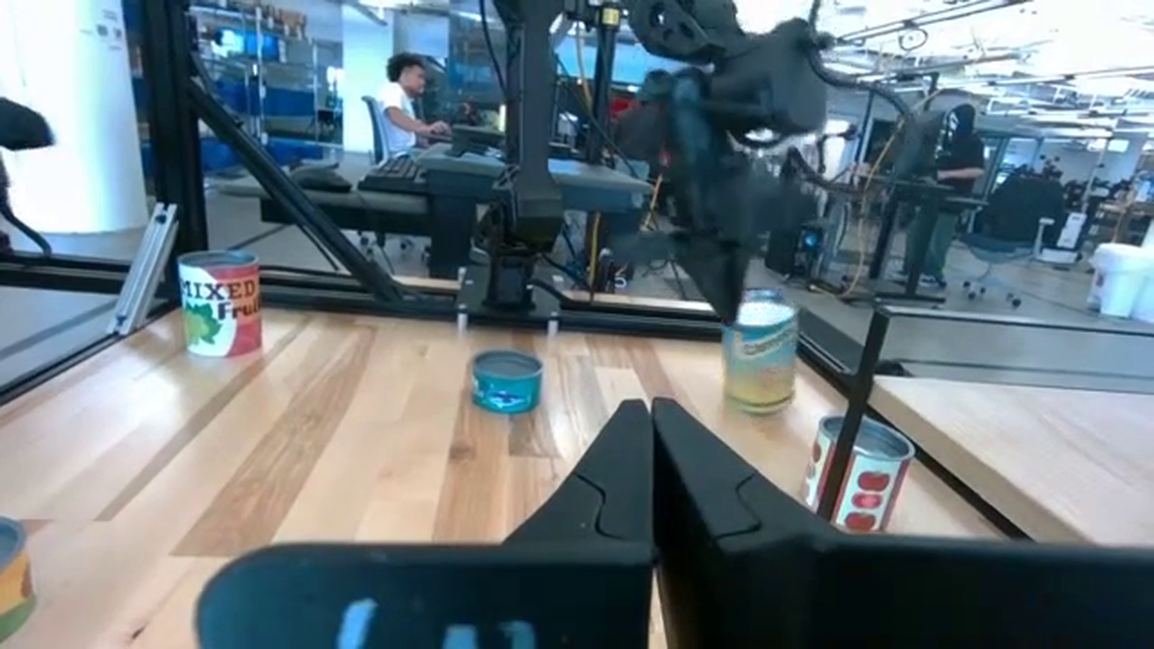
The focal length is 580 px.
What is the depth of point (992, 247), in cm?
409.4
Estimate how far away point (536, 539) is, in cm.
5.7
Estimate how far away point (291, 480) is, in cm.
38.4
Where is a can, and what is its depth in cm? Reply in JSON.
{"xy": [763, 332], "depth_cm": 55.0}
